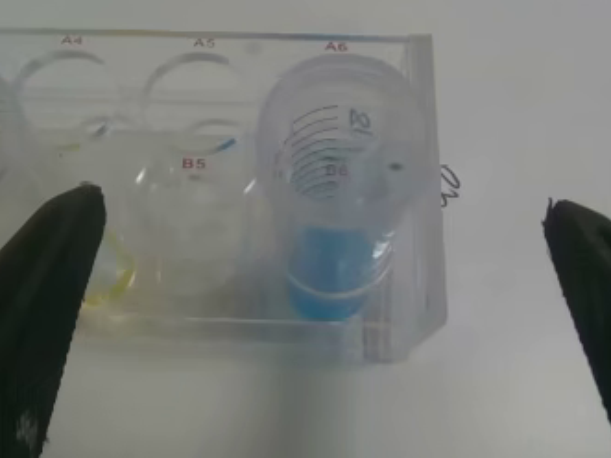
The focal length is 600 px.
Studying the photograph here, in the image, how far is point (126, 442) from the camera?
0.197 meters

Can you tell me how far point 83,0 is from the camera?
25.4cm

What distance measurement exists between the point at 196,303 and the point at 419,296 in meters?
0.080

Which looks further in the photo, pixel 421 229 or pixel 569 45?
pixel 569 45

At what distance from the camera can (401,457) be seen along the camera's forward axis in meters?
0.200

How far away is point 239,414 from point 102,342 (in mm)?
54

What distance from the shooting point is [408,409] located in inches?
8.08

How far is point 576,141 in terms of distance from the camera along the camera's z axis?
242 millimetres

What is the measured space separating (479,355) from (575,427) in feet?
0.128

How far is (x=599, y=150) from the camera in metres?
0.241

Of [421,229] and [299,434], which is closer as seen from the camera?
[299,434]

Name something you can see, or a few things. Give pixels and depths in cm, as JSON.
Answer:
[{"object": "rack", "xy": [237, 292], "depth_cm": 20.7}]

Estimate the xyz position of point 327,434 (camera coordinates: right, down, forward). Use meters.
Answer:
(0.007, 0.069, 0.201)

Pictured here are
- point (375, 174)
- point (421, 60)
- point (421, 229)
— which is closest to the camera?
point (375, 174)

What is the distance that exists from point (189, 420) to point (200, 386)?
1.2cm

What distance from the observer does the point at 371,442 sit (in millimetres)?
201

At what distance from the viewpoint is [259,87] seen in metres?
0.242

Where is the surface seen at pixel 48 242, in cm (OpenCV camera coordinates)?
(-4.2, 0.2, 9.7)
